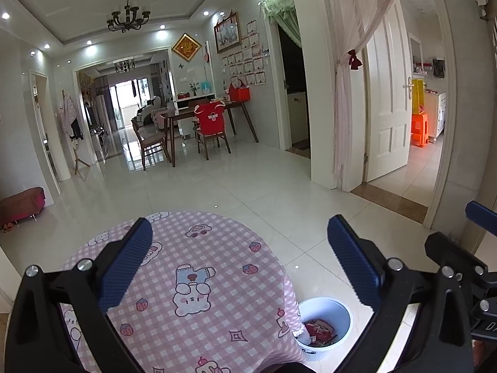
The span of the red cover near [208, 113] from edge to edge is 0.3 metres.
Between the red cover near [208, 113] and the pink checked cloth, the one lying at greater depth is the red cover.
